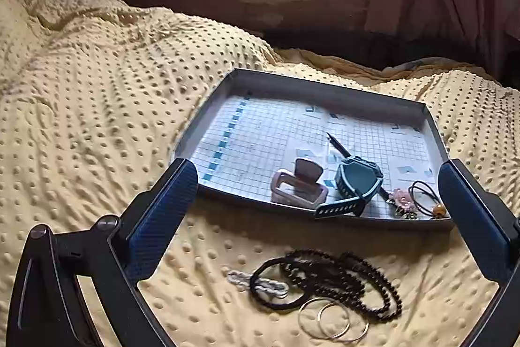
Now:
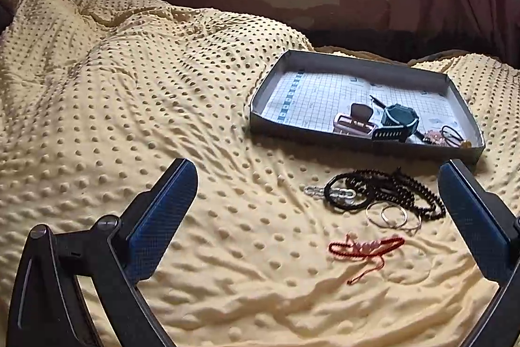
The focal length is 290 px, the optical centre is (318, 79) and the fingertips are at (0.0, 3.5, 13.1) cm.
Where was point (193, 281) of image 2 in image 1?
out of view
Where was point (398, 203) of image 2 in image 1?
[342, 301]
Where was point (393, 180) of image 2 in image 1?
[340, 267]
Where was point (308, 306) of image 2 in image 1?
out of view
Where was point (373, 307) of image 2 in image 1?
out of view
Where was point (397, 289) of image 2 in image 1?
out of view
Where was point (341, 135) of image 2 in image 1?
[278, 205]
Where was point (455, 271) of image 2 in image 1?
out of view
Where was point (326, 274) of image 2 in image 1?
out of view
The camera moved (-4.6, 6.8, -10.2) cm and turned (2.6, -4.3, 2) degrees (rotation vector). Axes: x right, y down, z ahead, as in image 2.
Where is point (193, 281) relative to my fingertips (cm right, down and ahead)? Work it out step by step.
Same point in image 1: out of view, so can't triangulate
Depth: about 15.3 cm
Right of the camera: about -8.8 cm
Down from the camera: about 14.2 cm
Offset = (right, down, depth) - fingertips = (-8.8, 14.2, 15.3) - (0.0, 3.5, 13.1) = (-8.8, 10.7, 2.2) cm
Between the fingers? no
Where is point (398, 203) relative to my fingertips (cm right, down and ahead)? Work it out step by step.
Same point in image 1: (342, 301)
Lens distortion: too large to triangulate
Depth: about 29.5 cm
Right of the camera: about 9.0 cm
Down from the camera: about 13.9 cm
Offset = (right, down, depth) - fingertips = (9.0, 13.9, 29.5) - (0.0, 3.5, 13.1) = (9.0, 10.4, 16.4) cm
Between the fingers? no
